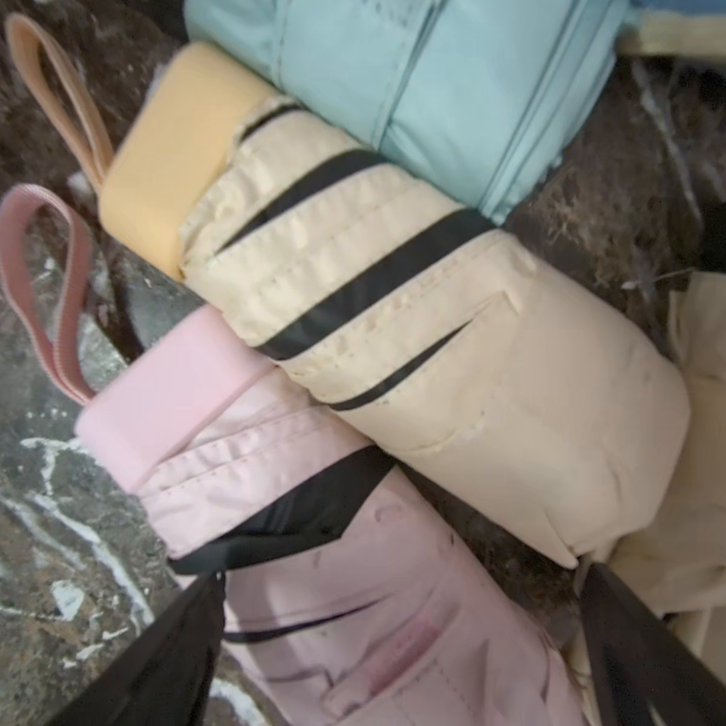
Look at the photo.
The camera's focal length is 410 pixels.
Q: in the end effector's frame, how should the end effector translate to align with the pink umbrella @ x=259, y=477?
About 3.6 cm to the left and 1.8 cm up.

Report the horizontal and vertical correction that brings the gripper in line with the cream umbrella @ x=434, y=327.
Move the gripper 0.6 cm to the right and 5.3 cm up.

How far ahead of your fingertips is the cream umbrella @ x=434, y=327, counting only the way the gripper faces?
Close to 2.5 cm.

